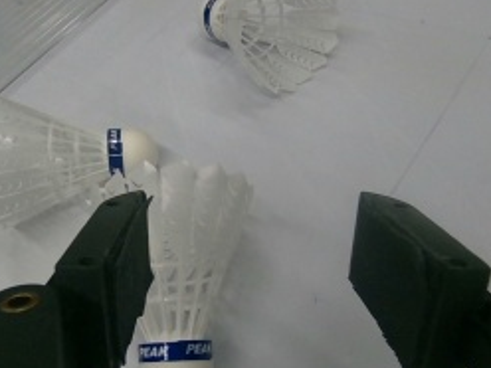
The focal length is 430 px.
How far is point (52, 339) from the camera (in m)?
0.062
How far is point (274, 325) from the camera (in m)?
0.162
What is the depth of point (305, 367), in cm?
15.2
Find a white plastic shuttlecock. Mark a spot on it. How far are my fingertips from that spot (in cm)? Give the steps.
Where the fingertips would meet: at (250, 246), depth ~ 11.2 cm
White plastic shuttlecock: at (272, 20), depth ~ 23.8 cm
Forward = object depth - fingertip depth = 23.8 - 11.2 = 12.6 cm
Right of the fingertips ~ 2.2 cm
Down from the fingertips ~ -11.6 cm
Total distance = sqrt(forward**2 + right**2 + down**2) = sqrt(12.6**2 + 2.2**2 + (-11.6)**2) = 17.3 cm
